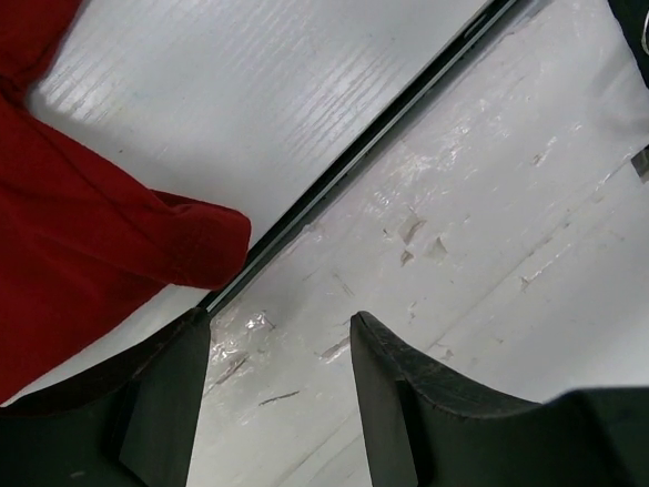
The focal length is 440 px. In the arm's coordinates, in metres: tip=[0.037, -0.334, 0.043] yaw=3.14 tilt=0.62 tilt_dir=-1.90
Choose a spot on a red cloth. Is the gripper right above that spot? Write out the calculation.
Red cloth: at (56, 243)
Spot straight below the gripper: (266, 291)
Gap right in the picture: about -0.072 m
Gap up in the picture: about 0.027 m
Picture right, in the arm's axes = (cos(yaw), sin(yaw)) = (cos(3.14), sin(3.14)) = (-1.000, 0.002)
Picture up, in the arm's axes = (-sin(yaw), cos(yaw)) = (-0.002, -1.000)
Move = gap right * picture right + gap up * picture up = -0.072 * (-1.000, 0.002) + 0.027 * (-0.002, -1.000) = (0.072, -0.027) m
New position = tip + move = (0.037, -0.334) + (0.072, -0.027) = (0.109, -0.361) m
Length of the move = sqrt(0.072^2 + (-0.027)^2) = 0.077 m
Lined up (within 0.02 m)? 0.077 >= 0.02, so no
